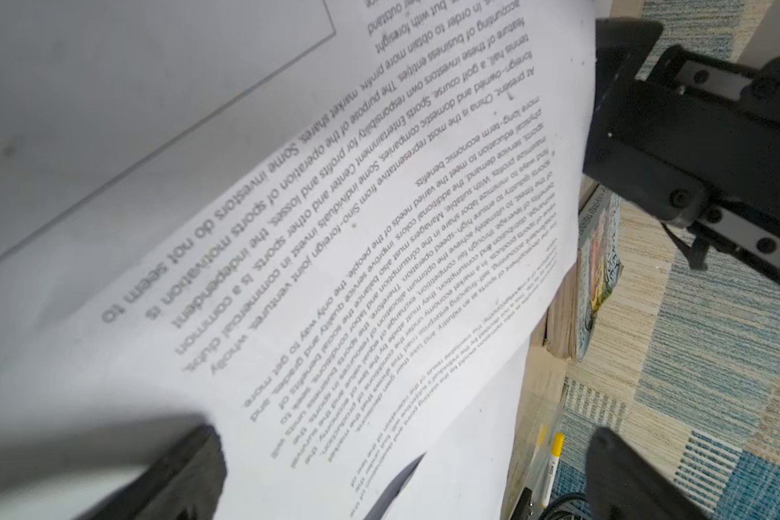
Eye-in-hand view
Compute the lateral displacement of the printed sheet at (409, 228) from the center of the fingertips.
2 mm to the right
Depth reading at the printed sheet at (409, 228)?
136 mm
Using the camera on the wrist, should the hand be nudged up or down to point right at the printed sheet at (409, 228)?
up
